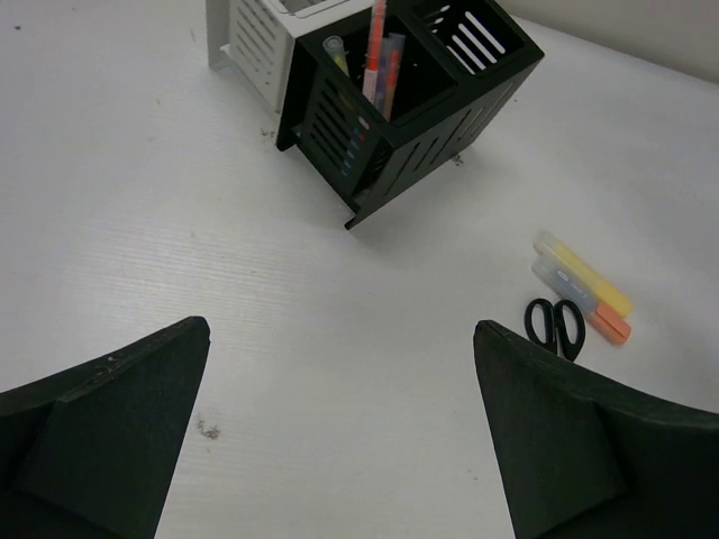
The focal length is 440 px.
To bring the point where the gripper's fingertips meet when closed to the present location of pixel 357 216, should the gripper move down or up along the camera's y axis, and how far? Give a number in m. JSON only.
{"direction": "up", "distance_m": 0.070}

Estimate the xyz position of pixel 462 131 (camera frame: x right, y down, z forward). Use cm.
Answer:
(9.6, -12.9, 39.1)

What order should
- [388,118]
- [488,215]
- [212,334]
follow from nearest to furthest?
1. [212,334]
2. [388,118]
3. [488,215]

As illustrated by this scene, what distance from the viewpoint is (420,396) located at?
37.0cm

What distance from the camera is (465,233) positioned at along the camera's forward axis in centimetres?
44.3

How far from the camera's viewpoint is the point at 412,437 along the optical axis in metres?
0.356

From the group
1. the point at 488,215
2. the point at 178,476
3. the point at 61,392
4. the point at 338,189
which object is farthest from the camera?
the point at 488,215

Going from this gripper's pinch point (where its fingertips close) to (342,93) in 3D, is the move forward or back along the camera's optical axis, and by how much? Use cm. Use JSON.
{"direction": "forward", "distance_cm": 16.2}

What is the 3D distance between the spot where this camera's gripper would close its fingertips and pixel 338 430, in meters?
0.219

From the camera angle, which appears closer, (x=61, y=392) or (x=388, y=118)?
(x=61, y=392)

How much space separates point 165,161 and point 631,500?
405mm

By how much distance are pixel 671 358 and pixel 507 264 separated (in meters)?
0.204

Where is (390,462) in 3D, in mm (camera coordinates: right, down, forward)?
(28, 146, 345)

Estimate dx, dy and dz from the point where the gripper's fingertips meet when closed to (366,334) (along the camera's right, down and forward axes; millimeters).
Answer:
(16, 32, 228)

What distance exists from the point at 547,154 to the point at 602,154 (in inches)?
3.33

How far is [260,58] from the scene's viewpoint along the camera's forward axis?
0.370 meters

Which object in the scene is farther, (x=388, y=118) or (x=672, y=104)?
(x=672, y=104)

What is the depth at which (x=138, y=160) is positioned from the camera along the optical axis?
379mm

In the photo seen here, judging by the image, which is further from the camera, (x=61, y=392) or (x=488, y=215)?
(x=488, y=215)

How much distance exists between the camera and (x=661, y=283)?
0.489m

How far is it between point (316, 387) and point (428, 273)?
15.0 centimetres

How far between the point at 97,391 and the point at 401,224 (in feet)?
1.182

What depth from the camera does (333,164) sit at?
37.9 cm

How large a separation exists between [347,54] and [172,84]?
0.615ft

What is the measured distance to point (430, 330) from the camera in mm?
394

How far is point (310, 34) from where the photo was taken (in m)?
0.308

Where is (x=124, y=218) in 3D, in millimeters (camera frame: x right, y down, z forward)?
(-189, -48, 357)
